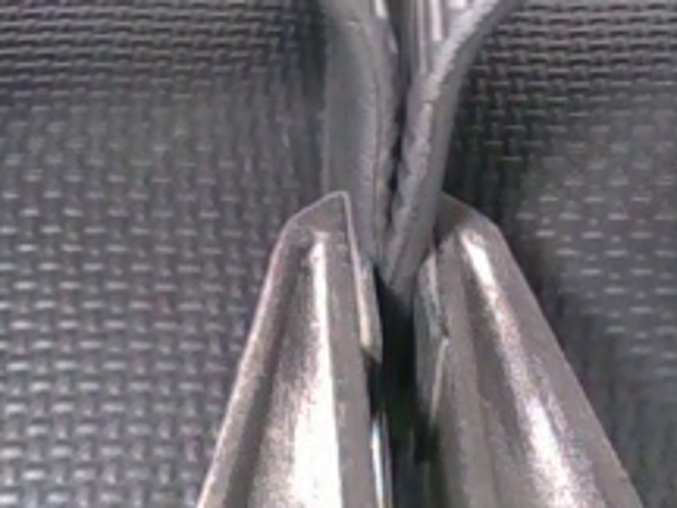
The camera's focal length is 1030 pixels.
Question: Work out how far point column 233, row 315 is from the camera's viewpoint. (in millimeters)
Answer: 192

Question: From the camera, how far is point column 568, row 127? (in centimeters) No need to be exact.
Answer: 21

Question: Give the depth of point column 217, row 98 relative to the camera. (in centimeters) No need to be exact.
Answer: 22

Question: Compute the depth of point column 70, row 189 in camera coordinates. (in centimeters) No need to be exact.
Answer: 21

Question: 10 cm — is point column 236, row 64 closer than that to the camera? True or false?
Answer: false

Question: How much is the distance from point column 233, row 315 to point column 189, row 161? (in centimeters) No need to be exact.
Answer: 4

